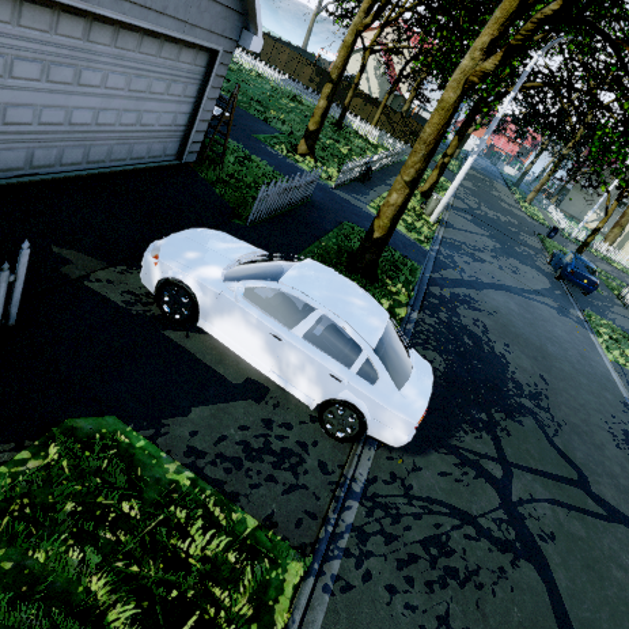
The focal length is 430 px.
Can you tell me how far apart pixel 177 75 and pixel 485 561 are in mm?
9085

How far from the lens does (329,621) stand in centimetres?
436

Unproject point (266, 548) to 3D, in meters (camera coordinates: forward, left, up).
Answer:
(4.60, 0.44, -2.27)

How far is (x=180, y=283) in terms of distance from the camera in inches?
234

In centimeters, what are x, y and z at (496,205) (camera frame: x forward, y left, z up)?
(3334, -1474, 883)

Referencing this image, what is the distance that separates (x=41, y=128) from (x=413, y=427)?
656 cm

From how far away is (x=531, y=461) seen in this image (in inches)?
304

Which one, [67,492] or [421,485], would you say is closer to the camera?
[67,492]

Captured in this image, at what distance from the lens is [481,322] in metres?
11.9

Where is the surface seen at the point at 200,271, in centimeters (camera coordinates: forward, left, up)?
(592, 151, 61)

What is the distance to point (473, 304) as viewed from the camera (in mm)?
12701

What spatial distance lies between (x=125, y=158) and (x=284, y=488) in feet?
21.2

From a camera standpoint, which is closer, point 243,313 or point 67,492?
point 67,492

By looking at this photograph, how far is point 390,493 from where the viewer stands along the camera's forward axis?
582 cm

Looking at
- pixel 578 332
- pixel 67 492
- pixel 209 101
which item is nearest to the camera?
pixel 67 492

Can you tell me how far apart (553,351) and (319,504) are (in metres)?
10.3

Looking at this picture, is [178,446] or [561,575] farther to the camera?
[561,575]

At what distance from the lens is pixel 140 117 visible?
770 centimetres

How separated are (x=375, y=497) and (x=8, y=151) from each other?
6.66 metres

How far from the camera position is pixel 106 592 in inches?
147

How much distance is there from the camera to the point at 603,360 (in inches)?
558

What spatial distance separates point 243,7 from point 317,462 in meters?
8.29

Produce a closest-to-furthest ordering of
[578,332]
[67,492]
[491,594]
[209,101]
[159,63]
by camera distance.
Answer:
[67,492], [491,594], [159,63], [209,101], [578,332]
